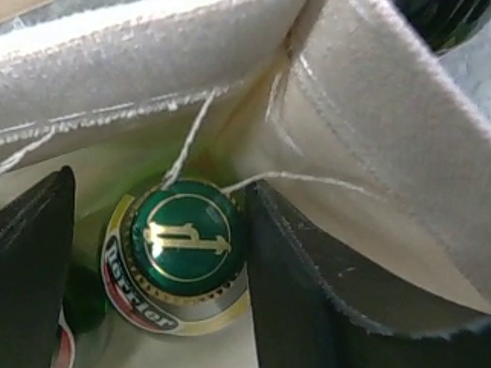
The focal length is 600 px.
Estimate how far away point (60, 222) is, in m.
0.133
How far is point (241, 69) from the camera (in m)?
0.091
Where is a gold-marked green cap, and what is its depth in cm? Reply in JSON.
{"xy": [186, 229], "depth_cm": 13.4}
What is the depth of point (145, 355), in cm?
29.8
